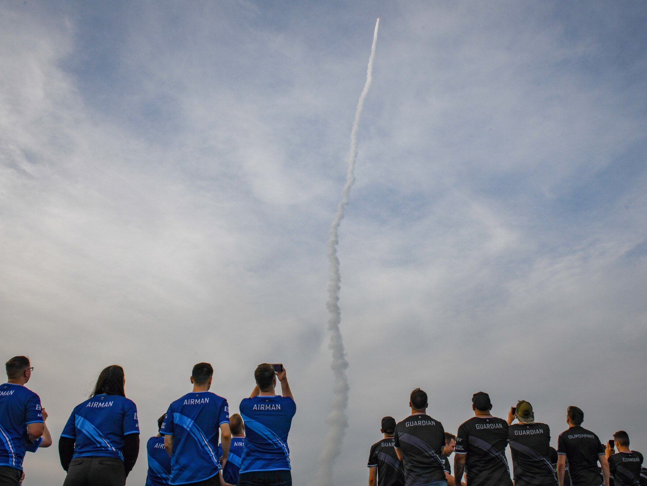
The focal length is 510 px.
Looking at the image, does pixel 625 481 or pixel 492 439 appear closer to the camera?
pixel 492 439

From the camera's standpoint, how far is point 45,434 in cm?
955

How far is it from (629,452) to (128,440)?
50.8 feet

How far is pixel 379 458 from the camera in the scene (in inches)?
532

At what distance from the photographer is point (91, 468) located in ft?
26.5

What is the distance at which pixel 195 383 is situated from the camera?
30.7ft

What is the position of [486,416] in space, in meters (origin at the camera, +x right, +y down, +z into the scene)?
(3.54, 3.76, 11.02)

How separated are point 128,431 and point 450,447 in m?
8.83

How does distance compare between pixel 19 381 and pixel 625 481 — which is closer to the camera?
pixel 19 381

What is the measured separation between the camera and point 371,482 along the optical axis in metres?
13.5

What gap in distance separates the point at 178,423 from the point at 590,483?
1064cm

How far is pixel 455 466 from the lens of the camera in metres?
10.9

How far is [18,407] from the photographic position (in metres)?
9.18

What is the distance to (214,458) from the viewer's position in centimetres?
885

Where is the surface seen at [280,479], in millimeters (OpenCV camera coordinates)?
(-746, 4165, 9013)

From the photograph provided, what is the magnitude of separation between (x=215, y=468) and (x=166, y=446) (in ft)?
3.32

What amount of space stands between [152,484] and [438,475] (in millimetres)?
6185

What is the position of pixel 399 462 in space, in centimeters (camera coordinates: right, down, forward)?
(196, 564, 1312)

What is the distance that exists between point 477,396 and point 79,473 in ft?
25.8

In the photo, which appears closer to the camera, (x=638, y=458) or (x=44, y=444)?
(x=44, y=444)

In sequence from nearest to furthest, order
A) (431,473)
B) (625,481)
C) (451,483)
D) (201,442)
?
(201,442) < (431,473) < (451,483) < (625,481)

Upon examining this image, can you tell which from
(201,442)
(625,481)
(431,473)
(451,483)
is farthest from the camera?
(625,481)

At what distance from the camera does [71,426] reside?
28.3ft
